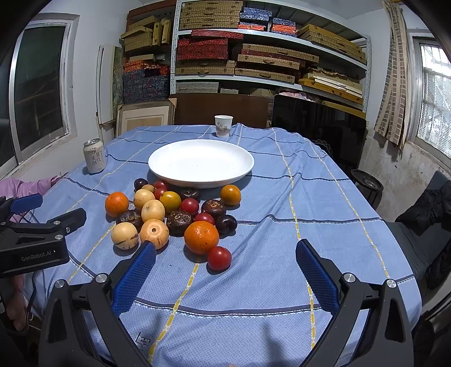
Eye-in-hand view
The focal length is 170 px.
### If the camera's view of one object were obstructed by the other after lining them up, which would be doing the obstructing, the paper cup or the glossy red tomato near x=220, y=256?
The glossy red tomato

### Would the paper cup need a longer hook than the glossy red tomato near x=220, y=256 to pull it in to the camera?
Yes

